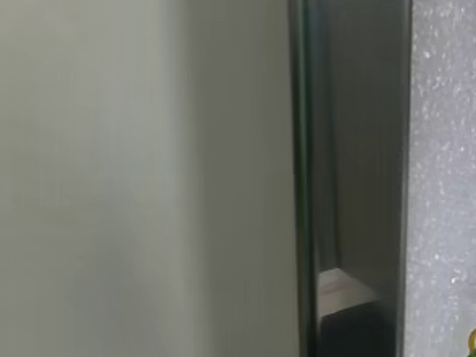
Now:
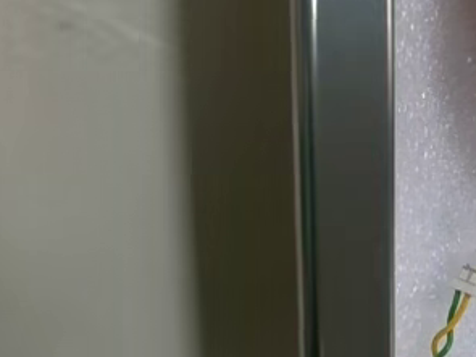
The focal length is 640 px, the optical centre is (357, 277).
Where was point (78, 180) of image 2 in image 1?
out of view
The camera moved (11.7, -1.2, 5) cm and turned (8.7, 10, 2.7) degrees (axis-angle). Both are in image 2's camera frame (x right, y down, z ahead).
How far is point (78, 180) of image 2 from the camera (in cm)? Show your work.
Same point in image 1: out of view, so can't triangulate
Depth by eye ≈ 10.0 cm
